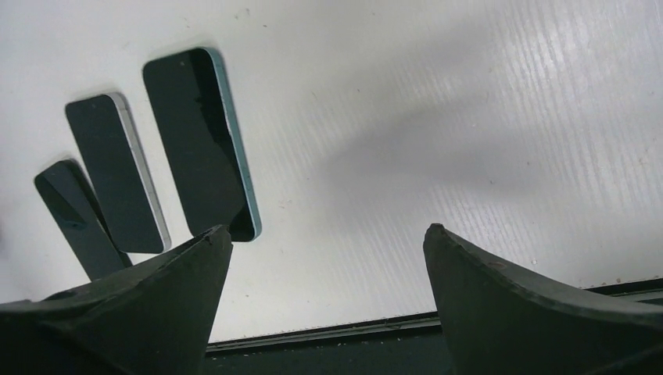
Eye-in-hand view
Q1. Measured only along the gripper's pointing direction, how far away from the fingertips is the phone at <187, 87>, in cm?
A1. Roughly 13.8 centimeters

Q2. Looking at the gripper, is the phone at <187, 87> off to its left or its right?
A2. Left

